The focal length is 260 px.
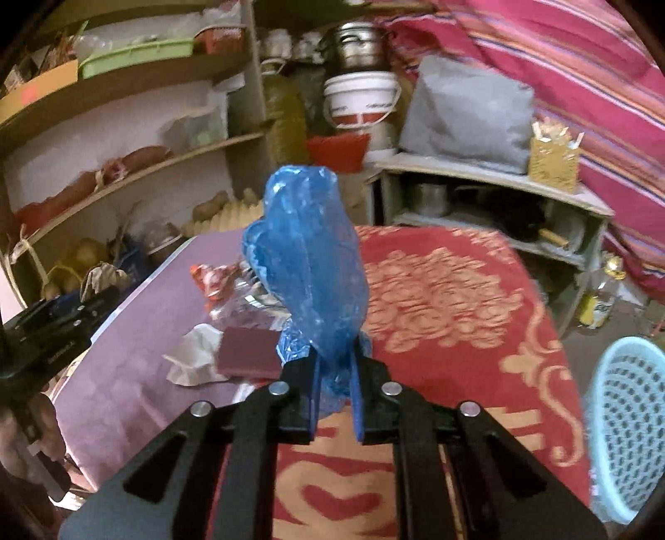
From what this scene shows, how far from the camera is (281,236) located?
86 mm

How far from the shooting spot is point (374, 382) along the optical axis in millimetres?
81

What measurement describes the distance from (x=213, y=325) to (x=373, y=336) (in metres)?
0.206

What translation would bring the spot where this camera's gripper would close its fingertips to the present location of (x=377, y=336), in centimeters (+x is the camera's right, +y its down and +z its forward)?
(4.5, 3.2, 13.7)

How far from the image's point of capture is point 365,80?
73.2 centimetres

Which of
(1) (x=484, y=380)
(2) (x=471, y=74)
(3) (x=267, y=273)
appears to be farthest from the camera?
(2) (x=471, y=74)

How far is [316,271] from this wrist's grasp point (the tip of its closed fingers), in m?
0.056

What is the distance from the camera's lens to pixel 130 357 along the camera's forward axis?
0.263 meters

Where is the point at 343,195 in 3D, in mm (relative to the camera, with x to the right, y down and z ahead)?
(29, -228, 728)

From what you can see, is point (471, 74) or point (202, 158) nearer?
point (471, 74)

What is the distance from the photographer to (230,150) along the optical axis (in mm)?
866

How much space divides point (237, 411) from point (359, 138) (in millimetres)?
822

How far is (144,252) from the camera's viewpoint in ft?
1.801

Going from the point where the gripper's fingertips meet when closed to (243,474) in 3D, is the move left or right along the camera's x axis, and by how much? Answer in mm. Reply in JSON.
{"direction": "left", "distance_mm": 21}

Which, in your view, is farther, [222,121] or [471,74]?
[222,121]

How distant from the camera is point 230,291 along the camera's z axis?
28.1 cm

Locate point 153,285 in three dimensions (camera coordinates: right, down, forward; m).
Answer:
(-0.358, 0.026, 0.417)

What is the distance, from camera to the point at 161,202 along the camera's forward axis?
2.352ft

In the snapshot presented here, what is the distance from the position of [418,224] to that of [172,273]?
0.739 m

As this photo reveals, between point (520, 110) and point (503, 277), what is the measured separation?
57.3cm

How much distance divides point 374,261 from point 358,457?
0.281m

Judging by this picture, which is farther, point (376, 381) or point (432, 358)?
point (432, 358)

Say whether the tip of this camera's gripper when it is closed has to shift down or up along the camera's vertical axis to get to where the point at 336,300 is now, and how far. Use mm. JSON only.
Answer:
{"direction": "up", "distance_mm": 26}

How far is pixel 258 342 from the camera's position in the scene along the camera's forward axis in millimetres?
253

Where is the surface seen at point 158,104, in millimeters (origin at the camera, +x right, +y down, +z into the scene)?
(-597, -573, 570)

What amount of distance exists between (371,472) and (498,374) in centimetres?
14.9

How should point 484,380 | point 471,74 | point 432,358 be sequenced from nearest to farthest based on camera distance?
point 484,380, point 432,358, point 471,74
